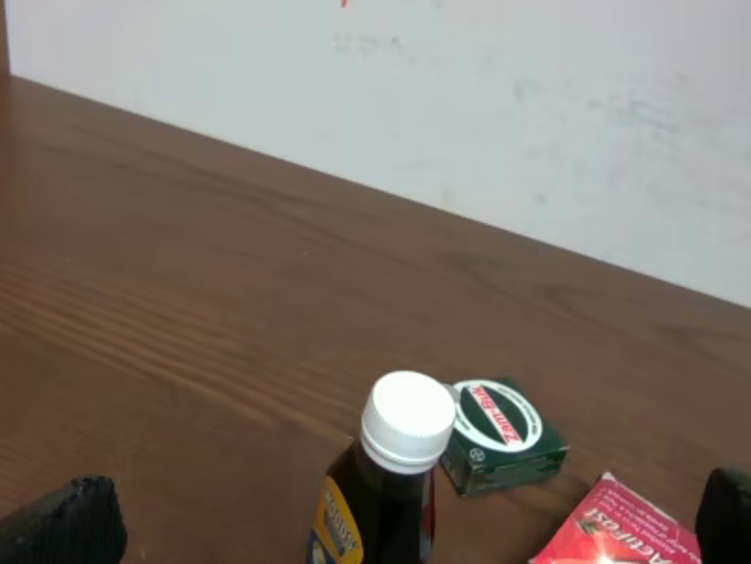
The approach-axis offset between the TCP and the small dark bottle is 3.2 inches.
In the gripper's forward direction, the gap from the tips to the green box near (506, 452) measures 6.9 inches.
The side of the gripper that the green box is on is the right.
The gripper's vertical error to the small dark bottle, expressed in its own frame, is 3.6 inches down.
